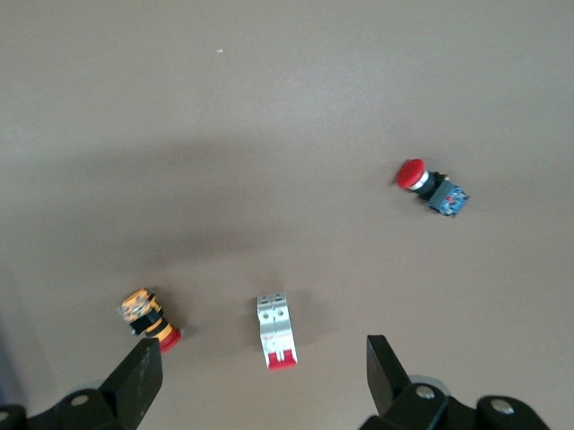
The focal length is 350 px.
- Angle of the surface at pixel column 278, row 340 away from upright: 81 degrees
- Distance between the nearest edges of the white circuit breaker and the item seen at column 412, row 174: 186 millimetres
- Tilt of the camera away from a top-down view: 15 degrees
